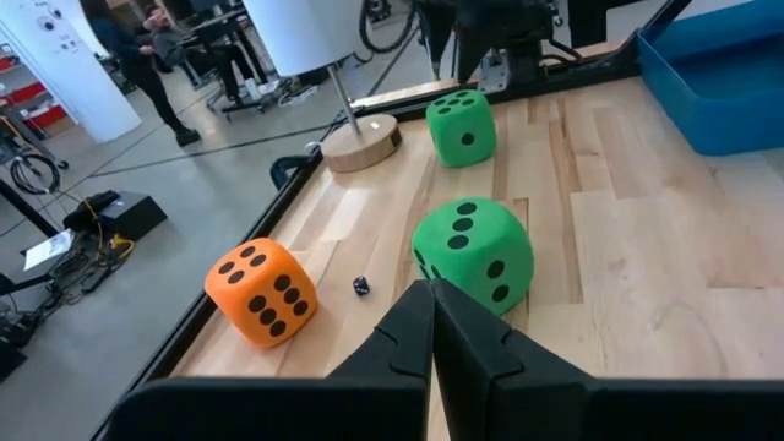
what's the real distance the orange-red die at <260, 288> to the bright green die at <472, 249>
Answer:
196 millimetres
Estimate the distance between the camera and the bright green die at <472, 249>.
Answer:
301 millimetres
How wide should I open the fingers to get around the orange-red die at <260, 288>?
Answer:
106 millimetres
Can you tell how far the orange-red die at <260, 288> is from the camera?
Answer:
363 millimetres
